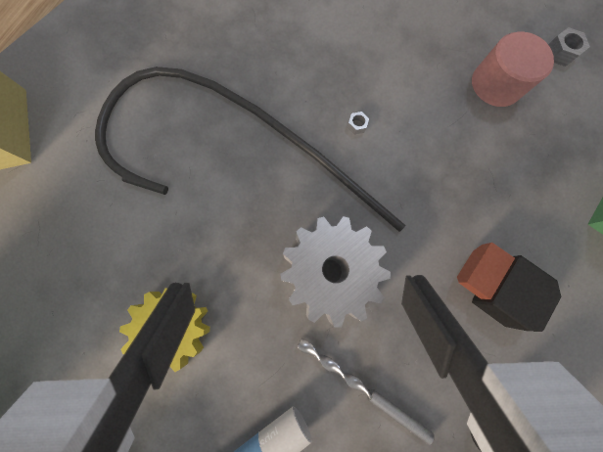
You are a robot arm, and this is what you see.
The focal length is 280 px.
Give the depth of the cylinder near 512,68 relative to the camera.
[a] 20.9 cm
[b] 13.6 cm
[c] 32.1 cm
[b] 13.6 cm
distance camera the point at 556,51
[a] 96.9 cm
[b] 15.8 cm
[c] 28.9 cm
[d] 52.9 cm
[b] 15.8 cm
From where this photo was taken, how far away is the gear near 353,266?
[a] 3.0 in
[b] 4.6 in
[b] 4.6 in
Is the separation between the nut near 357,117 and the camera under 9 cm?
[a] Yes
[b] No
[b] No
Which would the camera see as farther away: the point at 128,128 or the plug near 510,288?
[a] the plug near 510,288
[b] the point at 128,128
[b] the point at 128,128
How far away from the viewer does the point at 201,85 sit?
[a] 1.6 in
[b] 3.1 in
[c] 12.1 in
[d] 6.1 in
[d] 6.1 in
